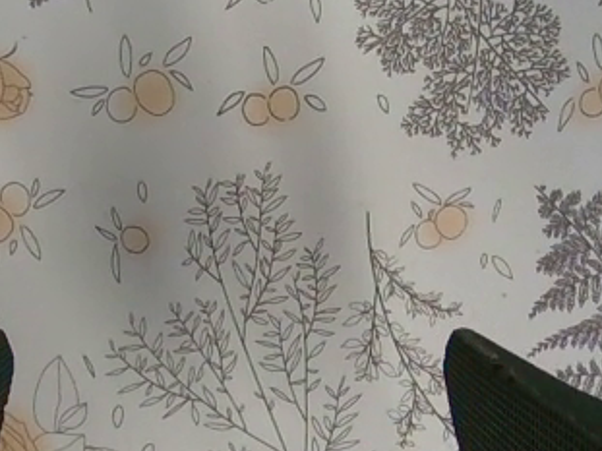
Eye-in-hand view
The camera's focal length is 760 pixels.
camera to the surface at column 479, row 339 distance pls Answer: I'd estimate 142 mm.
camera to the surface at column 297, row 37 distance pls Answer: I'd estimate 215 mm.
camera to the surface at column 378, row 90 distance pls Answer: I'd estimate 221 mm.
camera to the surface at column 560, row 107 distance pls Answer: I'd estimate 228 mm.
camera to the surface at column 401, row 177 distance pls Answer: I'd estimate 227 mm.
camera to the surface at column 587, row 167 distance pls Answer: I'd estimate 232 mm.
